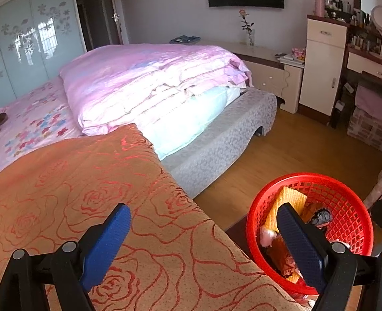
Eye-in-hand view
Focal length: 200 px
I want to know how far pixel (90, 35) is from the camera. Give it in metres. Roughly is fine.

approx. 2.86 m

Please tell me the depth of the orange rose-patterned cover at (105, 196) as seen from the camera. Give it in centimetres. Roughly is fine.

approx. 26 cm

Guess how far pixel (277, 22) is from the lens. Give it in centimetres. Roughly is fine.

approx. 141 cm

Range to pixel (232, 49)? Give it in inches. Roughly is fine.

approx. 65 in

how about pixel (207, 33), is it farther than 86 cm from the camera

yes

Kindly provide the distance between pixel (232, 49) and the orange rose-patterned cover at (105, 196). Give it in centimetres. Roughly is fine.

approx. 181 cm

